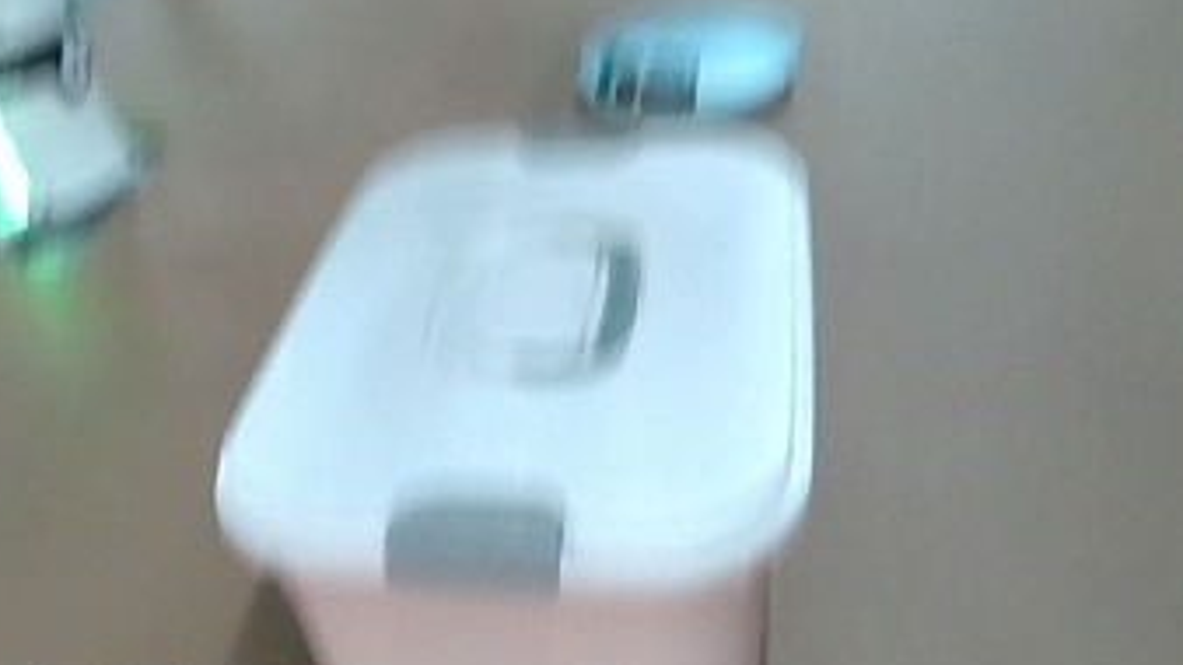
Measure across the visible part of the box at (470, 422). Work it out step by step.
Actual size ≈ 23.4 cm
Edges: (241, 404), (810, 449)
Size in the image = √((810 - 241)² + (449 - 404)²) = 571 px
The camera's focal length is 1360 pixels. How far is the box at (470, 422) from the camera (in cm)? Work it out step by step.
Distance = focal length · actual size / size in the image = 1360 · 23.4 / 571 = 55.7 cm
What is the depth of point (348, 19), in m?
1.407
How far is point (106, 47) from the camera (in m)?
1.455
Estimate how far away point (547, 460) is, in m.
0.527
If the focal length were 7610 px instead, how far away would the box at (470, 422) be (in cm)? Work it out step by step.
Distance = focal length · actual size / size in the image = 7610 · 23.4 / 571 = 311.9 cm
